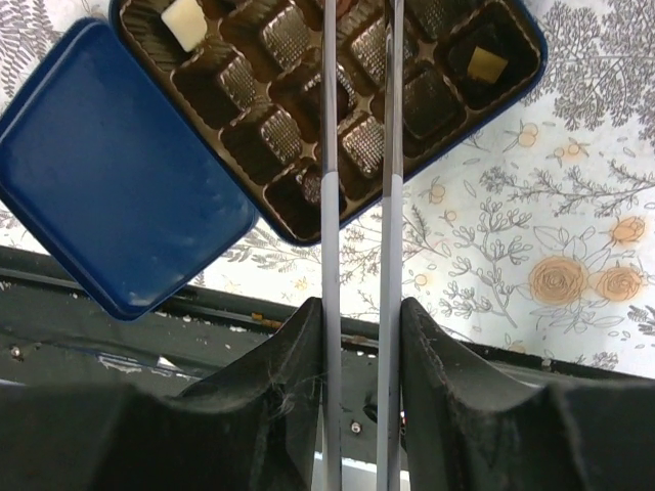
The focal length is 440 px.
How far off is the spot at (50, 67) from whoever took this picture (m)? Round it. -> 0.35 metres
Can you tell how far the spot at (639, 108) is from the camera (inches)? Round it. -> 10 inches
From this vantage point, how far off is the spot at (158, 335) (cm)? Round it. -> 42 centimetres
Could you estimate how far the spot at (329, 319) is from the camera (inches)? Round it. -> 5 inches
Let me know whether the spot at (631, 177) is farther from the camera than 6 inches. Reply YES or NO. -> YES
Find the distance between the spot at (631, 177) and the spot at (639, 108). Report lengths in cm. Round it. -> 4 centimetres
